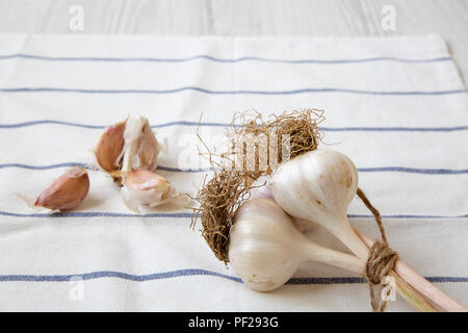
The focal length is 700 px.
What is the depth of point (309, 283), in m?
0.400
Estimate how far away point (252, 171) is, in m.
0.402
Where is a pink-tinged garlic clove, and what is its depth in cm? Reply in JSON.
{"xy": [66, 190], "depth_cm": 44.3}
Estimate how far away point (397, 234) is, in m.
0.435
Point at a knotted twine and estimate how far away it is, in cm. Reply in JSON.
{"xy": [378, 257], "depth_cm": 37.3}
